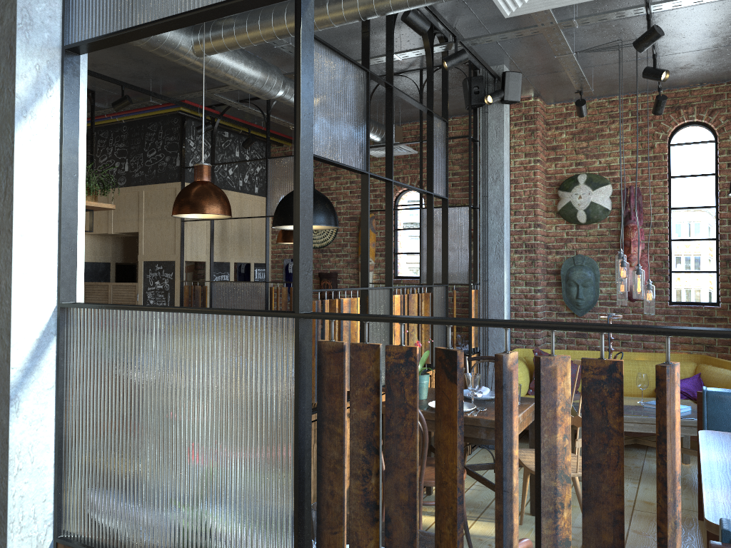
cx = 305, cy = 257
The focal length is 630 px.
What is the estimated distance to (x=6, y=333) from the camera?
1.51 m

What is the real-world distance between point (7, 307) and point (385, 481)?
0.98m

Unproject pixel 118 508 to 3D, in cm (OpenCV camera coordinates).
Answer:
(-45, 60, 150)

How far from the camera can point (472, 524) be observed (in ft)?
12.4

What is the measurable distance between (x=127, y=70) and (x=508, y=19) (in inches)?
128

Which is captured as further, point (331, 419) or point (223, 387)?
point (223, 387)

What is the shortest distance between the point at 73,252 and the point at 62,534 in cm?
72

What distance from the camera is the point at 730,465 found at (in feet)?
9.16

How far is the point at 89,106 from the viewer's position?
686 cm

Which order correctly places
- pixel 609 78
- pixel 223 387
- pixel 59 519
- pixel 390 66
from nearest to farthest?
pixel 223 387 < pixel 59 519 < pixel 390 66 < pixel 609 78

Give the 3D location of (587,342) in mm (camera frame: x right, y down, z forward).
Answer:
(2881, 861, 6421)

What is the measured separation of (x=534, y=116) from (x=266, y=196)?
2841 mm

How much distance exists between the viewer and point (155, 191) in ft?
23.6

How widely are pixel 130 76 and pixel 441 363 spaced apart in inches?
212

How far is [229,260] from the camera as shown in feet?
25.3

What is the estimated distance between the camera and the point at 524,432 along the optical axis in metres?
5.99

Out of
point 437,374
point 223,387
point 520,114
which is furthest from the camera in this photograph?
point 520,114

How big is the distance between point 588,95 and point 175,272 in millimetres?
4710

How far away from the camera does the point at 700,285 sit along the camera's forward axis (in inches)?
238

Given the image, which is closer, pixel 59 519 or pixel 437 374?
pixel 437 374

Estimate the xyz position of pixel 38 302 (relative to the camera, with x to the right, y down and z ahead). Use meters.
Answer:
(-0.67, 0.11, 1.57)

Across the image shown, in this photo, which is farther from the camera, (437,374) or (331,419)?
(331,419)

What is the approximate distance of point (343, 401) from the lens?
1.20 m
